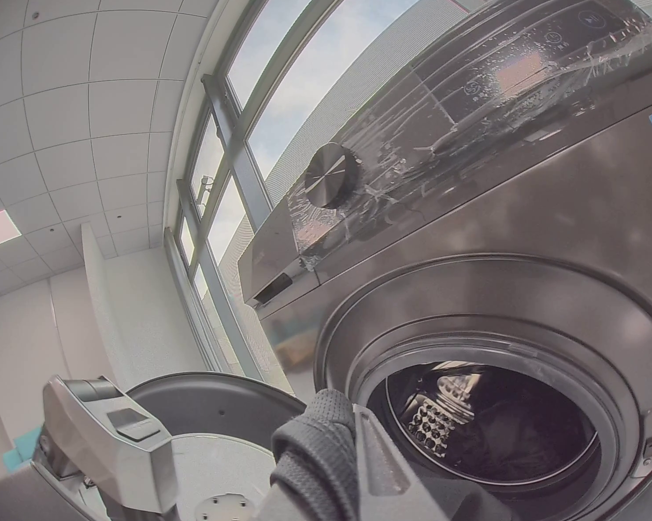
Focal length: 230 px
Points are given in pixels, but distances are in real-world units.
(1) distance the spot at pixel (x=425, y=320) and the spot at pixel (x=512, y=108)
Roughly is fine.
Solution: approx 17 centimeters
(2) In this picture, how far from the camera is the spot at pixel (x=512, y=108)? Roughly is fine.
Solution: About 10 centimeters.
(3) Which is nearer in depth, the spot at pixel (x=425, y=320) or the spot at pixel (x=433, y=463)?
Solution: That's the spot at pixel (x=425, y=320).
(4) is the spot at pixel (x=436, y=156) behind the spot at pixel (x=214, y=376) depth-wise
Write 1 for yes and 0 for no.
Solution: 0
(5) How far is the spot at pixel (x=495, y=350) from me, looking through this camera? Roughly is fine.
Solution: I'd estimate 13 centimeters.
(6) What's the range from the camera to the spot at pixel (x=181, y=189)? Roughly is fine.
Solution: The spot at pixel (x=181, y=189) sits about 248 centimeters away.
